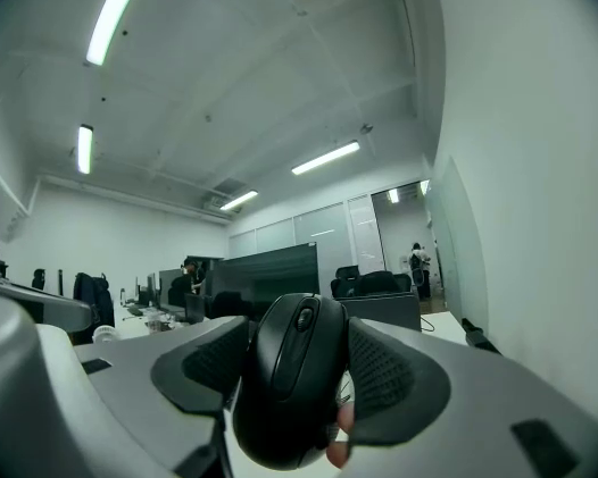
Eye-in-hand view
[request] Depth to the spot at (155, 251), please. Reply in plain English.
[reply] It's about 4.19m away.
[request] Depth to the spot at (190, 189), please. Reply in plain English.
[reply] It's about 4.94m away.
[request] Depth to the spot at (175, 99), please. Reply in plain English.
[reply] It's about 2.06m away.
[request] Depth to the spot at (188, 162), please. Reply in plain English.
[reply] It's about 3.85m away.
